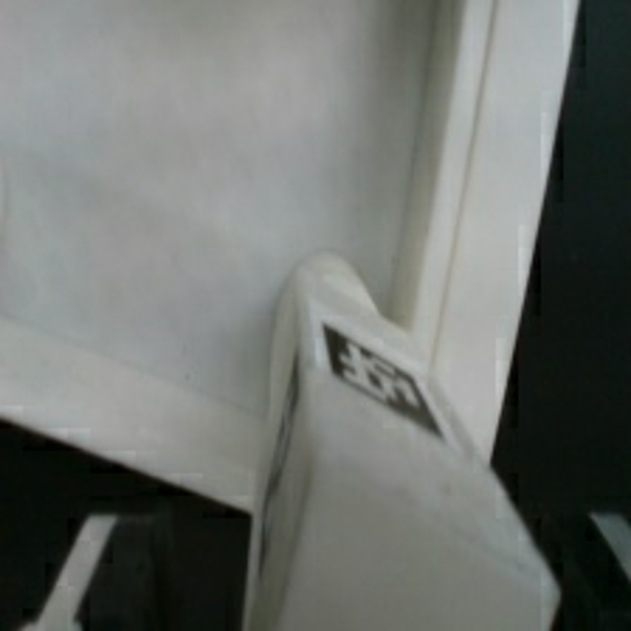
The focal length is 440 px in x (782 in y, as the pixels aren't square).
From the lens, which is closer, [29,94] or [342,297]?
[342,297]

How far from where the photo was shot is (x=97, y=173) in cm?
13.5

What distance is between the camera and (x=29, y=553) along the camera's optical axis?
148 millimetres

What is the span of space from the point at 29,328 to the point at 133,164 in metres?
0.044

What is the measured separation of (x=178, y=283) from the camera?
141mm

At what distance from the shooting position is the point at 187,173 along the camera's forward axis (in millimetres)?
137

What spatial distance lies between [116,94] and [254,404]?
68 millimetres

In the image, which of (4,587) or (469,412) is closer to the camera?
(469,412)

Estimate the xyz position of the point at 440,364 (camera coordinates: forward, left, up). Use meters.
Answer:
(0.123, -0.033, -0.008)

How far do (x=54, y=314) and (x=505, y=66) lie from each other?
0.450 ft

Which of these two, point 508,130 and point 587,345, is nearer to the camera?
point 508,130

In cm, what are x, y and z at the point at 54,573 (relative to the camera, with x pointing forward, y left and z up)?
(14.9, 8.9, -5.0)

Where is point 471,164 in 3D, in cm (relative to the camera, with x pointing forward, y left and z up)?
(11.7, -4.0, 2.2)

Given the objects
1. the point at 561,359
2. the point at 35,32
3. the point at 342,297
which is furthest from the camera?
the point at 561,359

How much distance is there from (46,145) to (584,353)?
0.178m

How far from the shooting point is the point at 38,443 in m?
0.144

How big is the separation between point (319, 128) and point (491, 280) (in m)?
0.057

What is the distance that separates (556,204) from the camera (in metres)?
0.147

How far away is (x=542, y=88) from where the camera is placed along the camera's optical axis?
11.6cm

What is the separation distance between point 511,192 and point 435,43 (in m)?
0.036

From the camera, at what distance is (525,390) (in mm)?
155

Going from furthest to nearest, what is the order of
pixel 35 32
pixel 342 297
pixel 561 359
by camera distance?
pixel 561 359
pixel 35 32
pixel 342 297

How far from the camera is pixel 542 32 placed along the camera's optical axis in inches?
4.50
